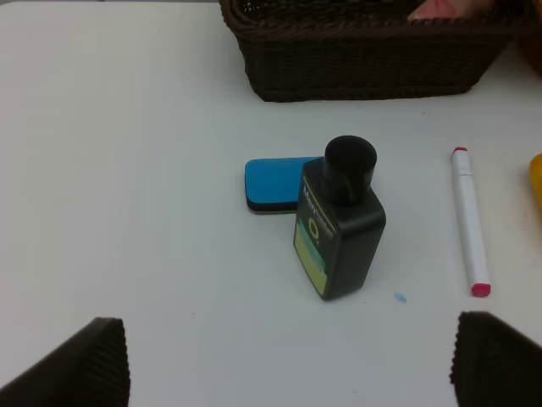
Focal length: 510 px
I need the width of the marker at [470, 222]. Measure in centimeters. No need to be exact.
2 centimetres.
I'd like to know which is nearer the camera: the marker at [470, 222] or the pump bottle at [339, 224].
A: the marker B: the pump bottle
B
